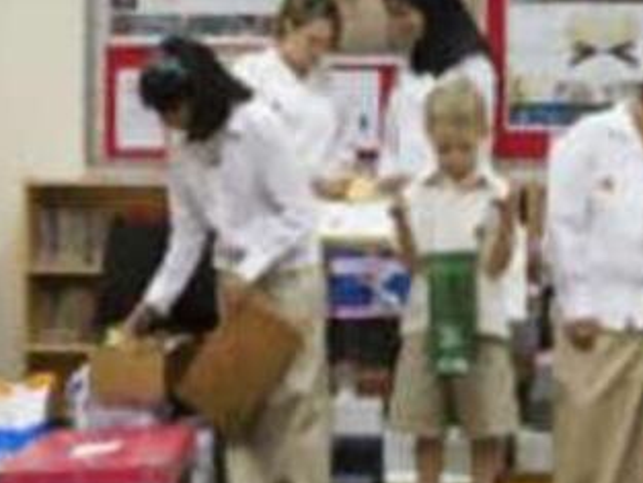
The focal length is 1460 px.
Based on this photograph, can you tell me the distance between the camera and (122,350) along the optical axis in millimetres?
4199

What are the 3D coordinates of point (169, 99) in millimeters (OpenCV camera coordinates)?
(-387, -362, 3747)

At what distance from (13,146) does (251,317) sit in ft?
8.39

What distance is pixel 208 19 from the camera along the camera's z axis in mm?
6059

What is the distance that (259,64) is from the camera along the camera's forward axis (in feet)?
15.2

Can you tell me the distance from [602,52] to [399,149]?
1.76 meters

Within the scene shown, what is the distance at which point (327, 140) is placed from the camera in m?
4.77

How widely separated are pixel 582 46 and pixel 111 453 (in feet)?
10.3

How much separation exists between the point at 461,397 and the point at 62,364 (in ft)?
7.63

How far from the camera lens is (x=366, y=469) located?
4.64 m

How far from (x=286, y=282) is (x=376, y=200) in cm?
79

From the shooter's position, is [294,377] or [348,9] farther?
[348,9]

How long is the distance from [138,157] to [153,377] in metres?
2.05

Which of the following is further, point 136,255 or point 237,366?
point 136,255

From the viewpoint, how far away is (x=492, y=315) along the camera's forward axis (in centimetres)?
397

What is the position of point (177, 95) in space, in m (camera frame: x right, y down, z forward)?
(-0.37, -0.37, 3.75)

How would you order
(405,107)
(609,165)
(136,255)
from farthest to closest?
1. (136,255)
2. (405,107)
3. (609,165)

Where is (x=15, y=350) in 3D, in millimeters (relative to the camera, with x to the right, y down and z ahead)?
(-1258, 447, 6081)

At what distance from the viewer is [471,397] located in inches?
157

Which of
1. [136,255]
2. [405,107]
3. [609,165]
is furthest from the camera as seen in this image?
[136,255]

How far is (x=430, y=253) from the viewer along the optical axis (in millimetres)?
3936

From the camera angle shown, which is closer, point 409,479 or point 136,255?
point 409,479

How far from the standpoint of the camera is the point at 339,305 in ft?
17.1
